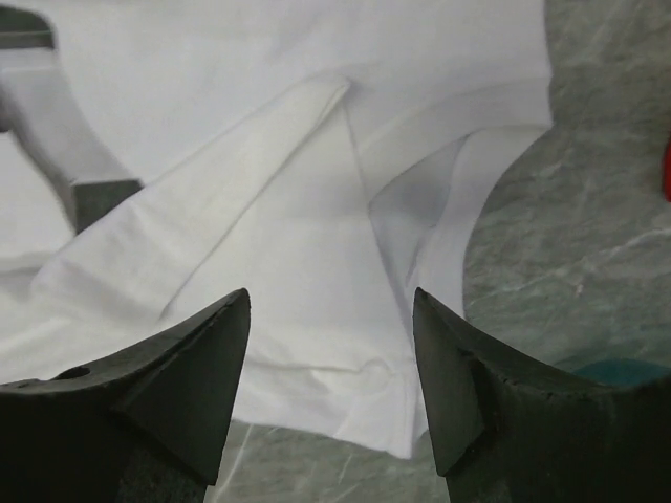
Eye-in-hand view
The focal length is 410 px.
Am I, at my fingertips, closer than 18 cm to the layered white cloth located at <341, 136>? Reply YES or NO.
YES.
